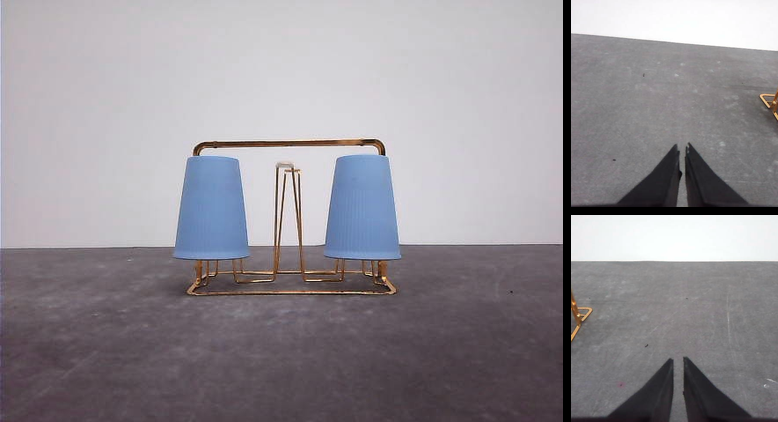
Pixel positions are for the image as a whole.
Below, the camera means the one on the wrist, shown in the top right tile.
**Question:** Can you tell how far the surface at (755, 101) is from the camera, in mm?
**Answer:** 399 mm

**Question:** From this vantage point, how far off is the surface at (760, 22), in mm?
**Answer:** 654 mm

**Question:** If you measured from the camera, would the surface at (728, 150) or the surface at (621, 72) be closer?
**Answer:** The surface at (728, 150)

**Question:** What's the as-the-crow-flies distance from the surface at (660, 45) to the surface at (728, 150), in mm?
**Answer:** 477 mm

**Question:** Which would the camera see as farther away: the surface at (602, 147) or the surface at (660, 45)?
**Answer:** The surface at (660, 45)

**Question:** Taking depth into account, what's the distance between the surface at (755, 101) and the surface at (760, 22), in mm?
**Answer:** 392 mm

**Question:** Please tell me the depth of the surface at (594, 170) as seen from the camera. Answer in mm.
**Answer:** 239 mm

